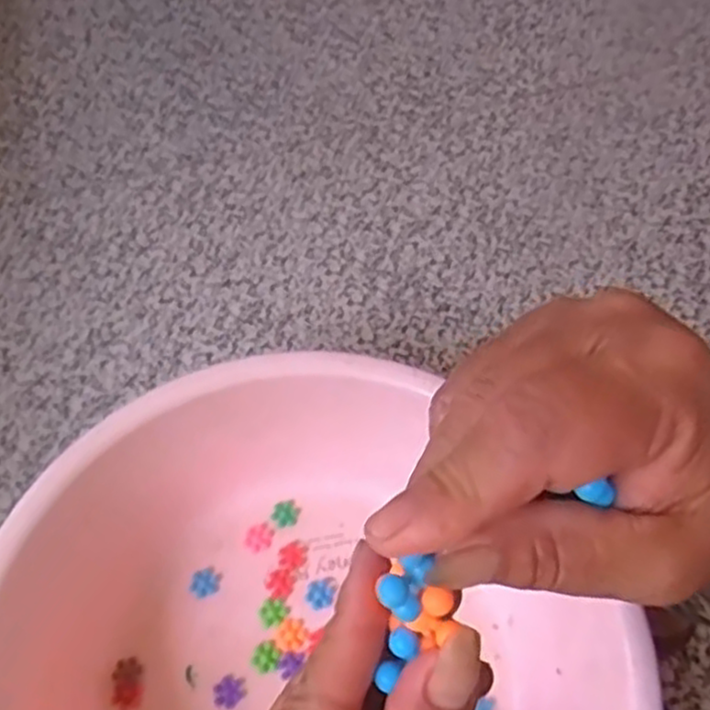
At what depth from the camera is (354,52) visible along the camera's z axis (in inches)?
45.37

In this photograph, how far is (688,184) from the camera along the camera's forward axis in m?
1.006

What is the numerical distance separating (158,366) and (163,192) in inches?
10.80

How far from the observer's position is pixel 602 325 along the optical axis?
7.02 inches

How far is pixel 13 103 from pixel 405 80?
583 mm

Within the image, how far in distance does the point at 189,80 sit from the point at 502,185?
499 millimetres

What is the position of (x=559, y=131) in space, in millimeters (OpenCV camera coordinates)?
(297, -325, 1063)

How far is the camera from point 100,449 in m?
0.611

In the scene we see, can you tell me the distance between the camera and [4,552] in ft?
1.843

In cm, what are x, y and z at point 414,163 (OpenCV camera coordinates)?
(8.3, -26.7, 102.0)

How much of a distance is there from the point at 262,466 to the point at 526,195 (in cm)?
53.5

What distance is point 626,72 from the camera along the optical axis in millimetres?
1142

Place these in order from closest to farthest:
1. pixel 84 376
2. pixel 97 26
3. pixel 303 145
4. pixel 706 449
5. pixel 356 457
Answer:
pixel 706 449, pixel 356 457, pixel 84 376, pixel 303 145, pixel 97 26

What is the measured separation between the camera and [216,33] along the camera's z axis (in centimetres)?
116.8

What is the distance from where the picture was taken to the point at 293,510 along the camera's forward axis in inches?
29.12

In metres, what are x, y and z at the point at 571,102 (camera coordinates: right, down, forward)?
(0.324, -0.379, 1.096)

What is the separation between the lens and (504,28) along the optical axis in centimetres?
120.0

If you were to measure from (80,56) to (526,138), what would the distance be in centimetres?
69.9

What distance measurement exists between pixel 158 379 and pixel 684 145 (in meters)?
0.802

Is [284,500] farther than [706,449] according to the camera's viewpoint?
Yes

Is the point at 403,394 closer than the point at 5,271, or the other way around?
the point at 403,394

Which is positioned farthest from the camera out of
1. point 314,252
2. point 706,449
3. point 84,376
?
point 314,252

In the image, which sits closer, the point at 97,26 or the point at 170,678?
the point at 170,678
